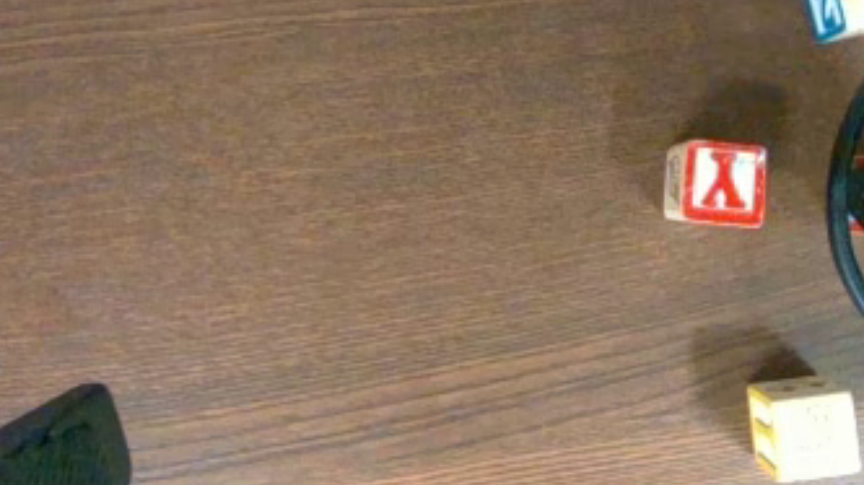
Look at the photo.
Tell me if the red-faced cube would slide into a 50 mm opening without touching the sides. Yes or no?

yes

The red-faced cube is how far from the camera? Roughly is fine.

312 mm

